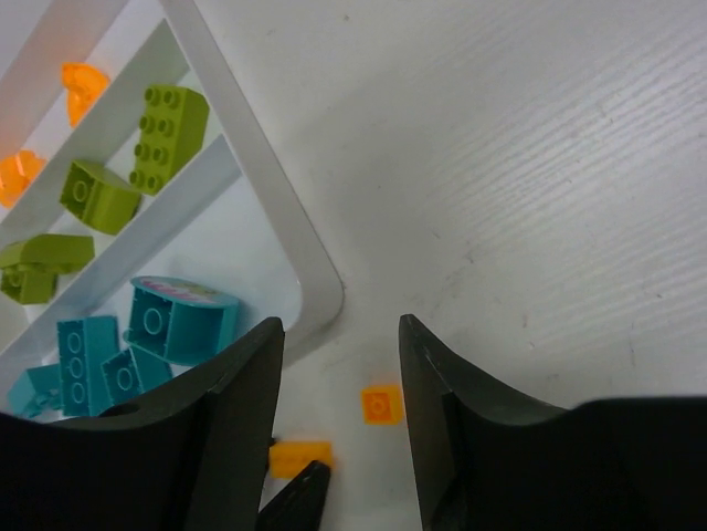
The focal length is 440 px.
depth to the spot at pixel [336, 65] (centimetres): 22
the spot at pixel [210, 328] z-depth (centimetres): 23
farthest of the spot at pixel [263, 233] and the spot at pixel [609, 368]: spot at pixel [263, 233]
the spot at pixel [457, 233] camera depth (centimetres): 19
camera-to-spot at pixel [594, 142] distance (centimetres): 17
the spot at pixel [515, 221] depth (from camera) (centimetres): 18
